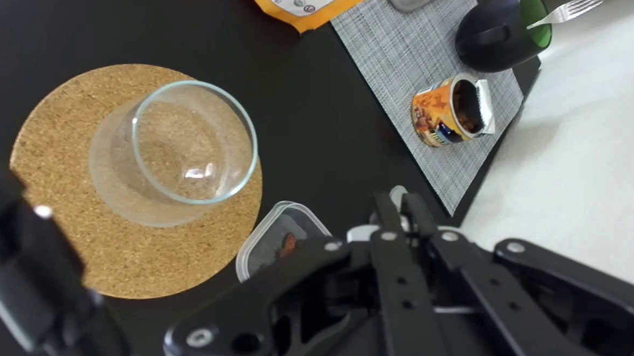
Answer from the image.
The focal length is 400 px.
distance from camera to the plastic tub @ x=297, y=221: 14.7 inches.
lens-to-pixel x=31, y=85 distance: 10.9 inches.
the grey mat @ x=395, y=51 observed depth: 20.3 inches.
lens-to-pixel x=224, y=97 distance: 9.5 inches.
pixel x=386, y=295 observed depth: 3.6 inches.
larger camera distance pixel x=234, y=296 or pixel x=322, y=243: Pixel x=322, y=243.
front-most of pixel x=44, y=101, pixel x=375, y=52: Pixel x=44, y=101.
